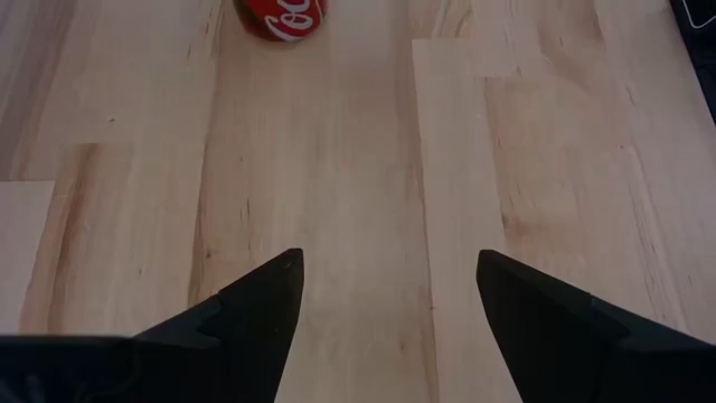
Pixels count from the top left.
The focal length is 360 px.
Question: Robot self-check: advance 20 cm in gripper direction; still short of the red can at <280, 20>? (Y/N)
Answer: N

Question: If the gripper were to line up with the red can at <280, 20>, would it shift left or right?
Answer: Pretty sure it's left.

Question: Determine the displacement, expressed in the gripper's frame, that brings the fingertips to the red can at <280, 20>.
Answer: Move 6.5 cm to the left, 8.9 cm up and 17.3 cm forward.

